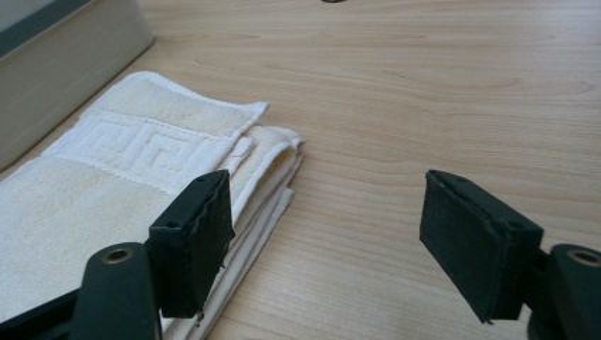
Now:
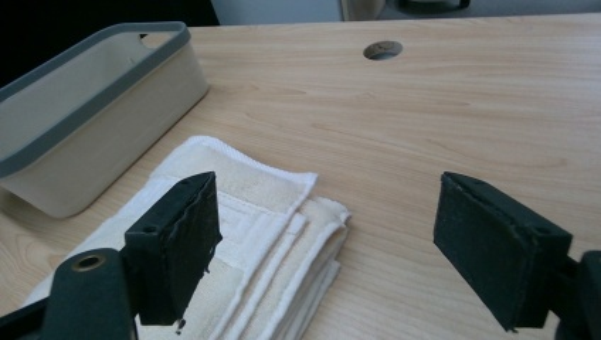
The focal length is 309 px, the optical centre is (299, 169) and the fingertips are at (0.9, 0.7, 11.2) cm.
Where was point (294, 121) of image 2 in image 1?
[246, 63]
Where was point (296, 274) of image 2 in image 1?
[242, 193]
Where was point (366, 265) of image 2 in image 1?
[320, 191]
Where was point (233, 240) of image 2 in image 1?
[172, 168]
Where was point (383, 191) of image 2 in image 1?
[339, 121]
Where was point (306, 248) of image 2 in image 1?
[253, 169]
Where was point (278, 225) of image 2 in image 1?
[222, 149]
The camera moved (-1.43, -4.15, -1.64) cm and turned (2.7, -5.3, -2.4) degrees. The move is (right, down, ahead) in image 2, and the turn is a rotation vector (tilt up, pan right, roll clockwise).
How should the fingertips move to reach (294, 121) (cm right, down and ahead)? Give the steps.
In image 1: (246, 63)
Lens distortion: small
Without the rotation = (246, 63) rotated by (-2.7, 5.3, 2.4) degrees = (280, 79)
Parallax in y = 79 − 121 = -42 px
Pixels from centre = 79 − 169 = -90 px
Depth = (focal length × move down − pixels from centre × move ahead) / parallax = (309 × (-4.15) − (-90) × (-1.64)) / (-42) = (-1282.35 − 147.6) / (-42) = -1429.95 / (-42) = 34.0 cm
Right of the camera = (x − centre x) × depth / focal length = (294 − 299) × 34.0 / 309 = -0.6 cm
Down from the camera = (y − centre y) × depth / focal length = (121 − 169) × 34.0 / 309 = -5.3 cm
From the fingertips = (right, down, depth) − fingertips = (-0.6, -5.3, 34.0) − (0.9, 0.7, 11.2) = (-1.5, -6.0, 22.8) cm
Would closing now pinch that exact spot? no
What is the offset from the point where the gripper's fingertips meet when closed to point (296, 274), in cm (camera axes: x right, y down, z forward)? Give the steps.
In image 1: (242, 193)
Lens distortion: small
Without the rotation = (242, 193) rotated by (-2.7, 5.3, 2.4) degrees = (270, 206)
Parallax in y = 206 − 274 = -68 px
Pixels from centre = 206 − 169 = 37 px
Depth = (focal length × move down − pixels from centre × move ahead) / parallax = (309 × (-4.15) − 37 × (-1.64)) / (-68) = (-1282.35 − (-60.68)) / (-68) = -1221.67 / (-68) = 18.0 cm
Right of the camera = (x − centre x) × depth / focal length = (296 − 299) × 18.0 / 309 = -0.2 cm
Down from the camera = (y − centre y) × depth / focal length = (274 − 169) × 18.0 / 309 = 6.1 cm
From the fingertips = (right, down, depth) − fingertips = (-0.2, 6.1, 18.0) − (0.9, 0.7, 11.2) = (-1.1, 5.4, 6.8) cm
Would closing now pinch that exact spot? no
